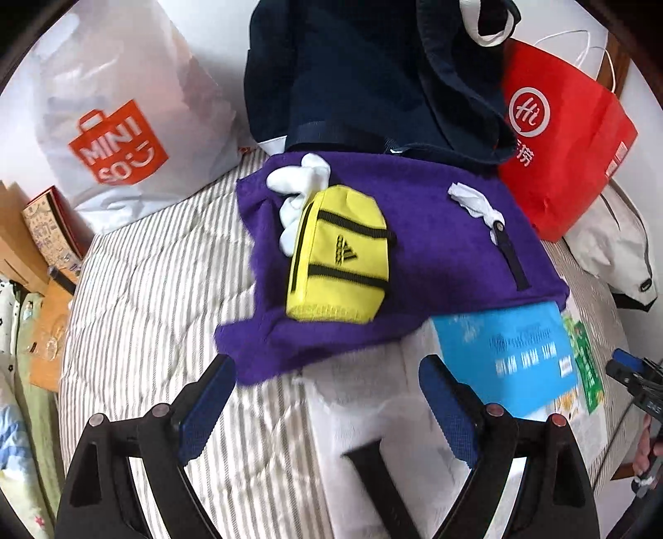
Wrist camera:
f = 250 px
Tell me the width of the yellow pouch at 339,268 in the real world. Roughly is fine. My estimate is 7 centimeters.
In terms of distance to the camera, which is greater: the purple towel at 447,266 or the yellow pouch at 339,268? The purple towel sits farther back.
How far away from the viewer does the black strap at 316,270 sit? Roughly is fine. I'd say 17 centimeters.
